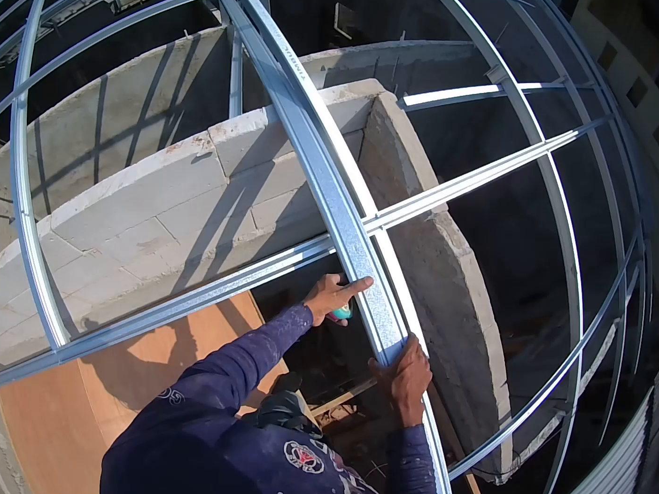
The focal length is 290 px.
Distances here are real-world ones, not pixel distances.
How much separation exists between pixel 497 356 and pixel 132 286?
62.40 inches

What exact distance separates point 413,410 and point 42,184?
4.15m

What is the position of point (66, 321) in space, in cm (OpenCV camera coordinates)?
(-139.5, 41.3, 103.0)

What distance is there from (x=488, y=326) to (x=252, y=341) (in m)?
0.86

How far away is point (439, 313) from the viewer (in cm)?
116.0

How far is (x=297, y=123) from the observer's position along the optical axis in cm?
73.1

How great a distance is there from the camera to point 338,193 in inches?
25.66

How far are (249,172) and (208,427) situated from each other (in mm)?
881

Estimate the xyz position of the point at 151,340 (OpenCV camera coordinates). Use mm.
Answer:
(-949, 518, 1283)

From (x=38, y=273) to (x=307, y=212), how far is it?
1143 mm

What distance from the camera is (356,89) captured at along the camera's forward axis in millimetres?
868

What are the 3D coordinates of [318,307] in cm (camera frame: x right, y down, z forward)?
(-1.9, 10.8, 51.3)

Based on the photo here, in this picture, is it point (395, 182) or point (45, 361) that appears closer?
point (45, 361)

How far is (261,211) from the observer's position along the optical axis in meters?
1.21

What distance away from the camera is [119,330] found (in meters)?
0.57

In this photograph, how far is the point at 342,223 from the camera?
2.058 ft

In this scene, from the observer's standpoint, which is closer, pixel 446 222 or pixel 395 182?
pixel 446 222

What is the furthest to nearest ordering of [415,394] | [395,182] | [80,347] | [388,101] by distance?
[395,182] > [388,101] > [80,347] > [415,394]

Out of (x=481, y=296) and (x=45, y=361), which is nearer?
(x=45, y=361)

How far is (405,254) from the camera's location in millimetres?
1256

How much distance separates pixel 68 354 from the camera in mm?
514

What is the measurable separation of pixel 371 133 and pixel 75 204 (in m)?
1.05

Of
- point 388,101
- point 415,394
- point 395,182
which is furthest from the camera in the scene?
point 395,182
